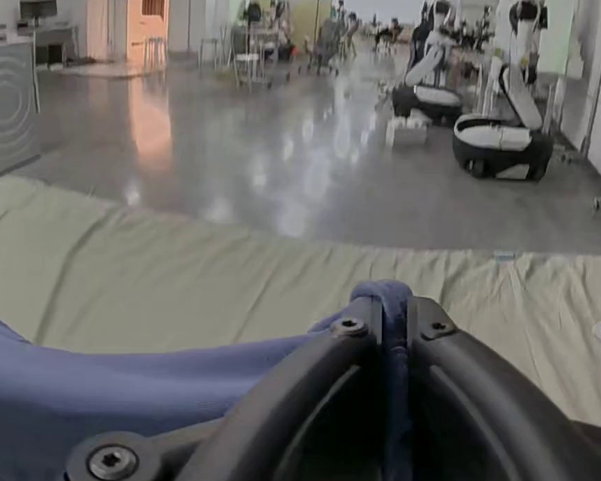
Q1. Could you figure out which of the point at [503, 138] and the point at [353, 96] is farther away?
A1. It would be the point at [353, 96].

Q2. Tell me the distance from the camera to the point at [394, 1]. Round it.
A2. It's about 5.8 m away.

Q3. 0.5 m — is the point at [193, 233] closer than that to the camera? True or false?
A3. false

Q4. From this vantage point, how far off is the point at [575, 76]? Round it.
A4. I'd say 2.5 m.

